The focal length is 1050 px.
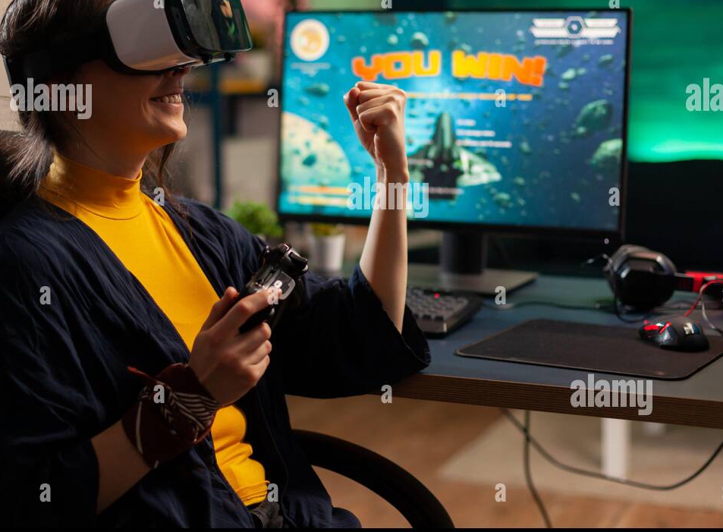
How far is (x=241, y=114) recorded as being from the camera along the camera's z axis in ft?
14.4

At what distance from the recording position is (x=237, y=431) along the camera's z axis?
4.52 feet

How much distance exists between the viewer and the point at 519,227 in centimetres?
184

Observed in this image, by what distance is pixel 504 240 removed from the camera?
3157 mm

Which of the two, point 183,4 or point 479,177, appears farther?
point 479,177

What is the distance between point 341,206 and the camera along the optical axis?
1969mm

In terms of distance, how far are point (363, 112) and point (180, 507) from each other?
22.6 inches

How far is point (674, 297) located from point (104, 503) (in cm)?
109

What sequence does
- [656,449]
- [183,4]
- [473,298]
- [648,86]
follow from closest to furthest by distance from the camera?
[183,4] → [473,298] → [656,449] → [648,86]

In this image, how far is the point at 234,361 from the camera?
3.73 ft

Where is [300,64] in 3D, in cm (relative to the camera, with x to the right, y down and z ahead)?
(-12, -38, 198)

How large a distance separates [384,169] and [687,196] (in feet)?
6.85

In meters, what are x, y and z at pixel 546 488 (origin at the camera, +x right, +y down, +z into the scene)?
(0.54, 0.64, 3.03)

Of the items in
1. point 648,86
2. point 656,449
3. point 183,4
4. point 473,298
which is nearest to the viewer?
point 183,4

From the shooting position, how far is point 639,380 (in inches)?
51.5

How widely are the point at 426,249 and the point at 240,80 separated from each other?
194 cm

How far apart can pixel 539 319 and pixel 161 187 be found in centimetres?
62

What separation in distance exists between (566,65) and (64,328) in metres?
1.01

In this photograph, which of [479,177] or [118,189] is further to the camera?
[479,177]

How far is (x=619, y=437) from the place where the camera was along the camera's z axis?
10.0 ft

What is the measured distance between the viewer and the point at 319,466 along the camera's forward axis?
1.49 meters

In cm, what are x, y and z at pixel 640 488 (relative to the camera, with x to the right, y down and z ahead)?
(80, 64, 299)

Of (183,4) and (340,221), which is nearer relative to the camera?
(183,4)
